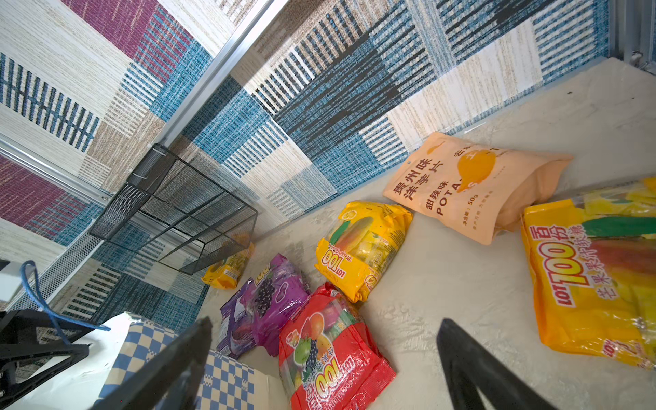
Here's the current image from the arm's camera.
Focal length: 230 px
**If the pale orange packet near (x=468, y=184) were pushed a little toward the left edge of the frame, would it get farther from the centre?**
No

**If the arm was aimed at the pale orange packet near (x=468, y=184) but stopped at the yellow mango snack packet near (x=358, y=248), on which side of its target did it miss, right or left?**
Left

**If the gripper needs to retreat from the yellow mango snack packet near (x=358, y=248), does it go right or left from the camera's viewpoint?**
Left

